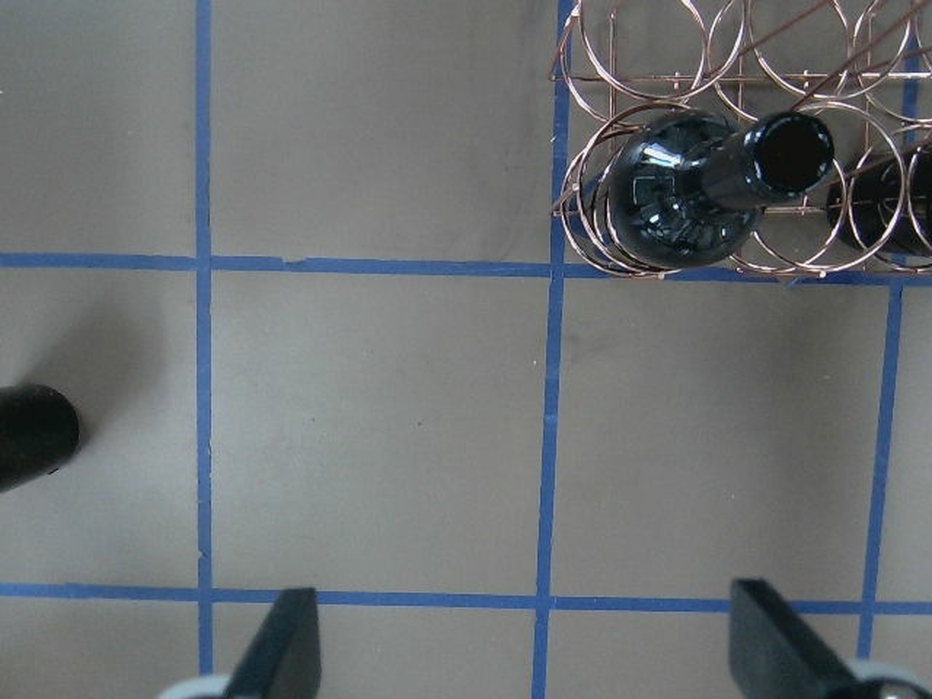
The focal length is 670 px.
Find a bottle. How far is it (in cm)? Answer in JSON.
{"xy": [690, 182], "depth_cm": 27.4}
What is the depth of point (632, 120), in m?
0.45
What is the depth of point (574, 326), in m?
0.47
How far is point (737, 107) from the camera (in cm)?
45.4
